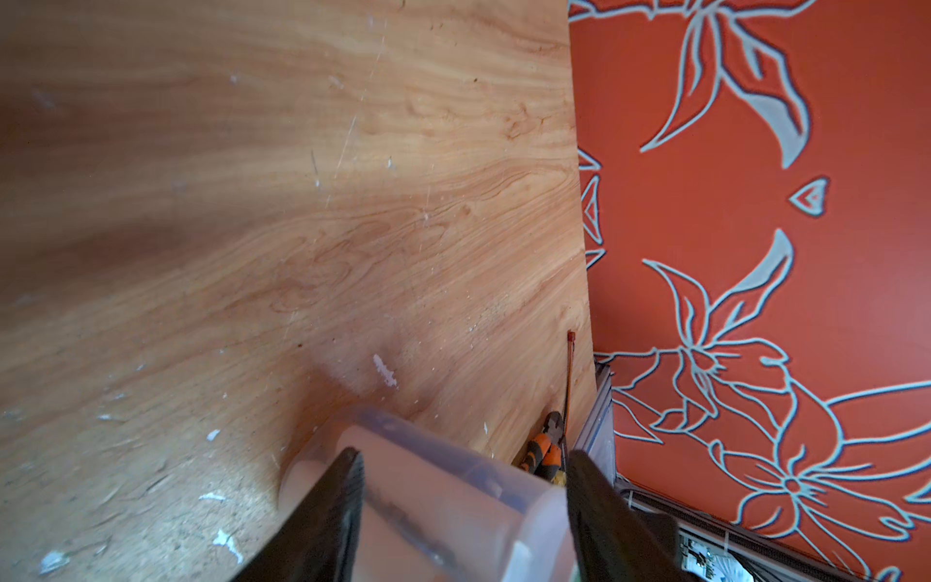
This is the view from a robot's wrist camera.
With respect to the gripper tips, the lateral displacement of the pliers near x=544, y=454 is 8.4 cm right.
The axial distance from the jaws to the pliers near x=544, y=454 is 18.4 cm.
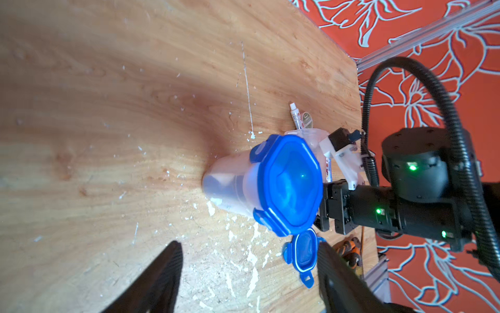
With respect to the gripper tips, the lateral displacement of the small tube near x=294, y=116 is 9.3 cm right.
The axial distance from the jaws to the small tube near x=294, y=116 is 31.4 cm.
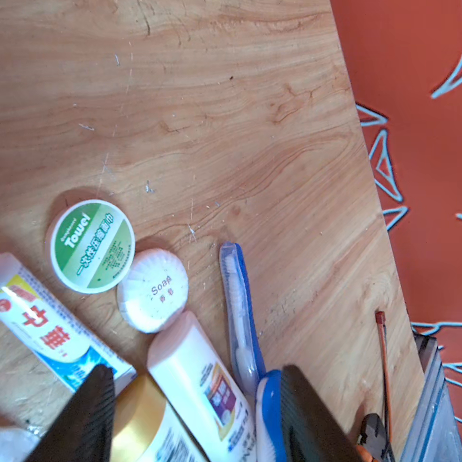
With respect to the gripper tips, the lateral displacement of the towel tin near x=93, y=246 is 5.6 cm left.
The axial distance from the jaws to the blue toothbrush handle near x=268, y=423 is 6.1 cm.
